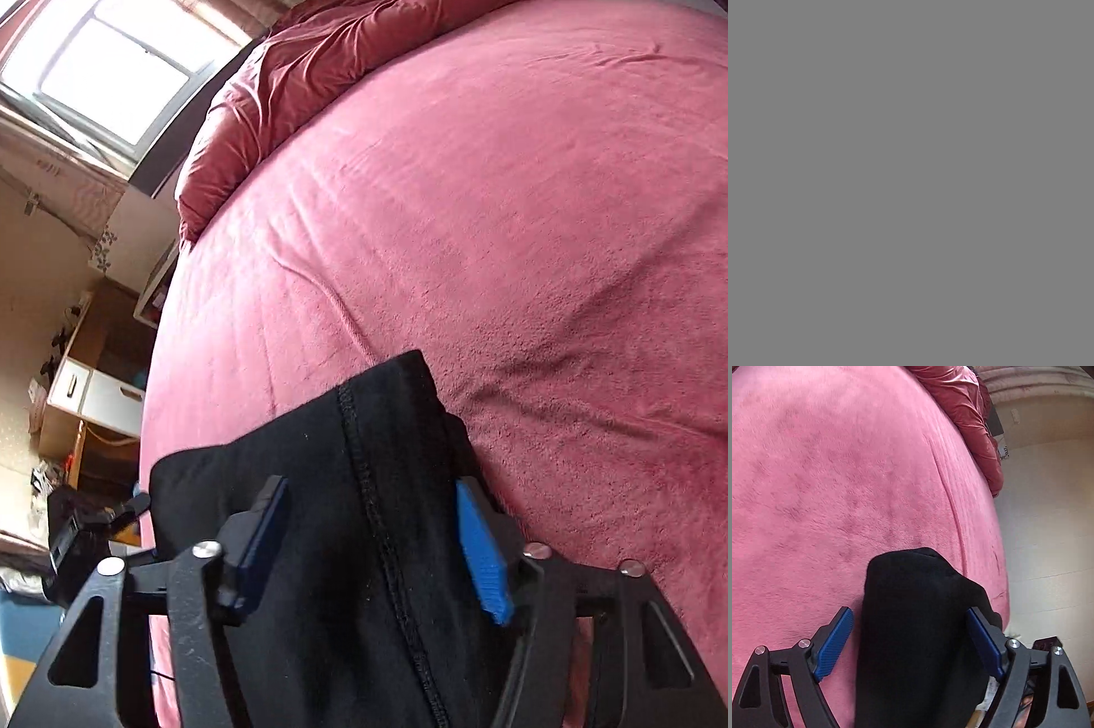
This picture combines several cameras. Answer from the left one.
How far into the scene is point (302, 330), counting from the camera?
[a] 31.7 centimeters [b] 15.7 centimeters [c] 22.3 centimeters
[a] 31.7 centimeters
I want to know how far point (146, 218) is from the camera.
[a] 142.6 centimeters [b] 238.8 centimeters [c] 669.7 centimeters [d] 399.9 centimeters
[a] 142.6 centimeters
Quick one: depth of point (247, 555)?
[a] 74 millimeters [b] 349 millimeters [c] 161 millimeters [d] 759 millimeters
[a] 74 millimeters
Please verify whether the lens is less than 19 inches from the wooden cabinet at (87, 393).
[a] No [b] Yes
[a] No
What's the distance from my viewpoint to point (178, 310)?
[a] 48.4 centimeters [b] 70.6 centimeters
[b] 70.6 centimeters
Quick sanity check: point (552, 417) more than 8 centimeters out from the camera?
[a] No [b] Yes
[b] Yes
